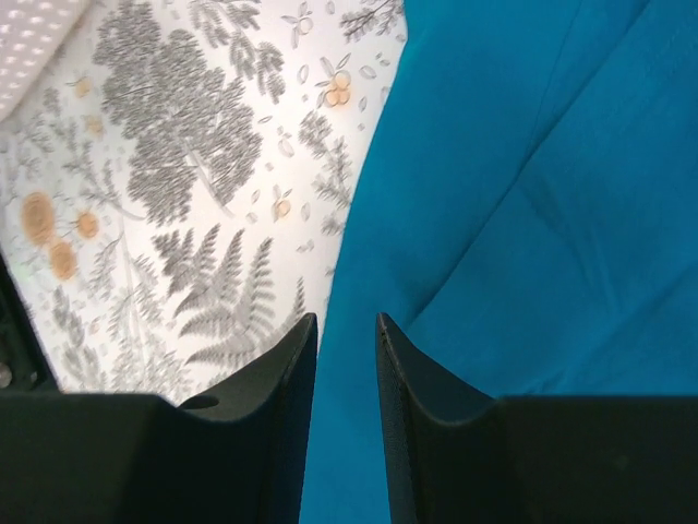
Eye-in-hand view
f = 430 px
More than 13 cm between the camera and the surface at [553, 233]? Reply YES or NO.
YES.
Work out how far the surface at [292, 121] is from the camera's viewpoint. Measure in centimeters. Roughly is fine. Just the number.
23
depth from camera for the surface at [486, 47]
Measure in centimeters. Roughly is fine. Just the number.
18
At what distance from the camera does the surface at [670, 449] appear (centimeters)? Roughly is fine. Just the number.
3
